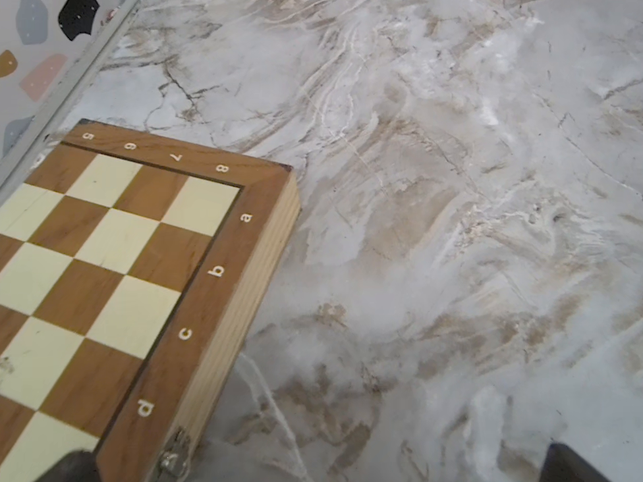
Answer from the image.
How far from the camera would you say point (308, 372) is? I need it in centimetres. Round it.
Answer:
18
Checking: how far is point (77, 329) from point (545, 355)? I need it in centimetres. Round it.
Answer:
18
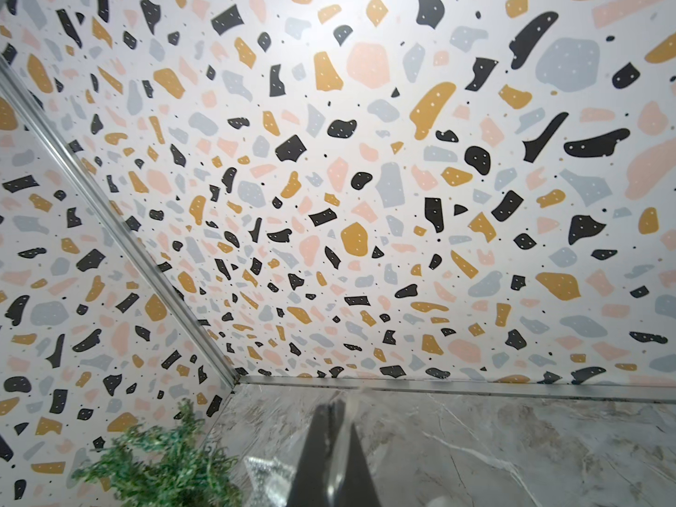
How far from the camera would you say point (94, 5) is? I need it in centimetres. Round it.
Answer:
50
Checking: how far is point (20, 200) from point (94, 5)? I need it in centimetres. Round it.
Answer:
40
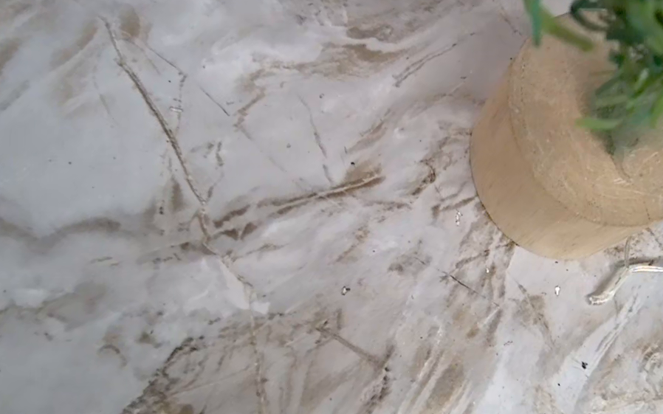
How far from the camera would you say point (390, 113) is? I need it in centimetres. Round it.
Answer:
25
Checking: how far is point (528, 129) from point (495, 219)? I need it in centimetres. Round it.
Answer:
5
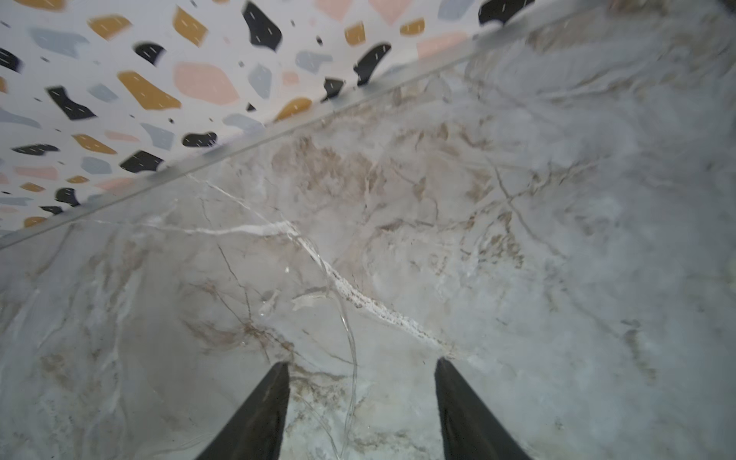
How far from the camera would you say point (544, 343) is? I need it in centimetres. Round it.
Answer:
18
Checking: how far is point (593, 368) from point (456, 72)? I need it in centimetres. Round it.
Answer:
26
